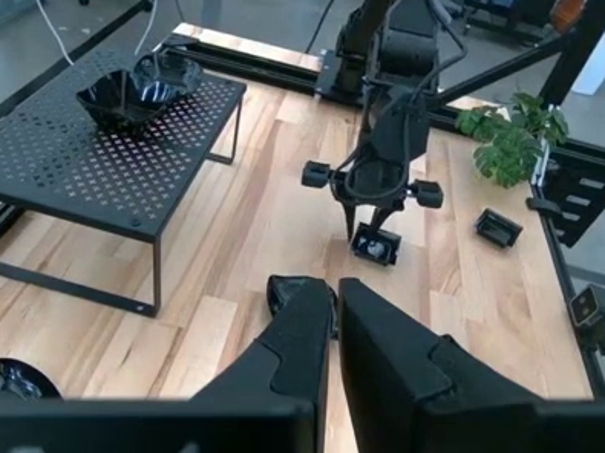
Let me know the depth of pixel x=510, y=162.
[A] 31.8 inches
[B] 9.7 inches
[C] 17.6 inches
A
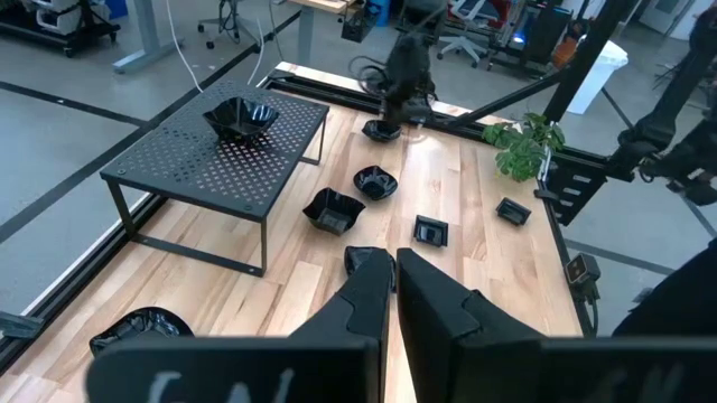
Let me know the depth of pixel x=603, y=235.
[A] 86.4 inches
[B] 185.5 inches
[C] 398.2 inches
A
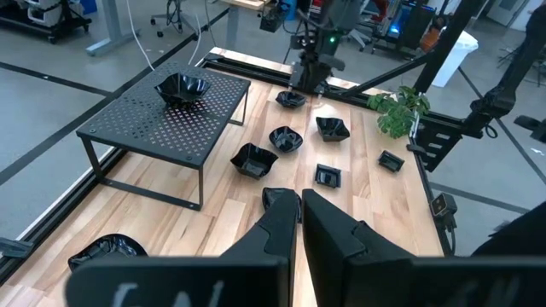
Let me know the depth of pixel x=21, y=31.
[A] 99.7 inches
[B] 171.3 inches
A
